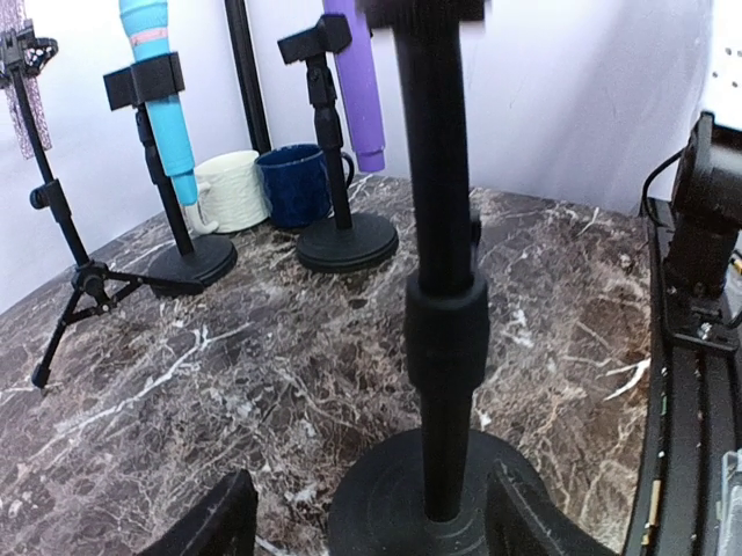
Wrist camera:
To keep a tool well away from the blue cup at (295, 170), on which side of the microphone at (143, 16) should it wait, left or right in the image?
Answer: left
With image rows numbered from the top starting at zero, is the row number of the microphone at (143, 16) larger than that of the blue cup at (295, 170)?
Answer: no
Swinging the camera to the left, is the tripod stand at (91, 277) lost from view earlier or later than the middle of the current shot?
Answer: later
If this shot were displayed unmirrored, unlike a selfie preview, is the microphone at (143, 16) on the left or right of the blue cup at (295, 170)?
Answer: left
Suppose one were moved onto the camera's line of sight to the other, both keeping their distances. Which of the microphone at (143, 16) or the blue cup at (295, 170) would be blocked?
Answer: the blue cup
